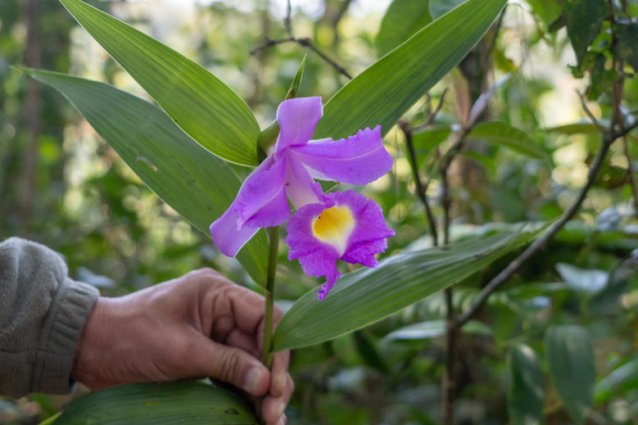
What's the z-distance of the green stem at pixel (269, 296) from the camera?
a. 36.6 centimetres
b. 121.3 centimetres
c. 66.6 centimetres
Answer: c.
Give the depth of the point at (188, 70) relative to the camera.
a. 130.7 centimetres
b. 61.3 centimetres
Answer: b.
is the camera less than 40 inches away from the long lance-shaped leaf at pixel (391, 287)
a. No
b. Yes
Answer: b.
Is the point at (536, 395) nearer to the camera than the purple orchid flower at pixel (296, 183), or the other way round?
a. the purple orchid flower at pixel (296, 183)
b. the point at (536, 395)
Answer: a.
